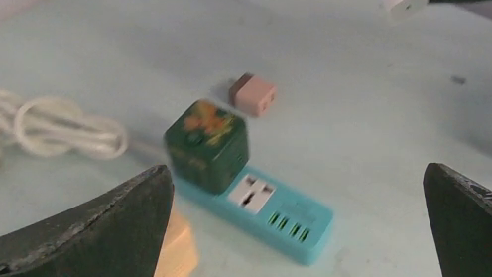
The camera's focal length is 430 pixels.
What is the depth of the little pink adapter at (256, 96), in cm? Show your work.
True span ≈ 5.0 cm
Edge pixels: (233, 85), (271, 104)
Span in the image = sqrt((271 - 233)^2 + (104 - 85)^2) = 42 px
Distance from the camera = focal length * true span / span in the image = 430 * 5.0 / 42 = 51.2 cm
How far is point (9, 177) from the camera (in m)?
0.428
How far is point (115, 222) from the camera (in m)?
0.104
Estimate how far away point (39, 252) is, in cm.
7.7
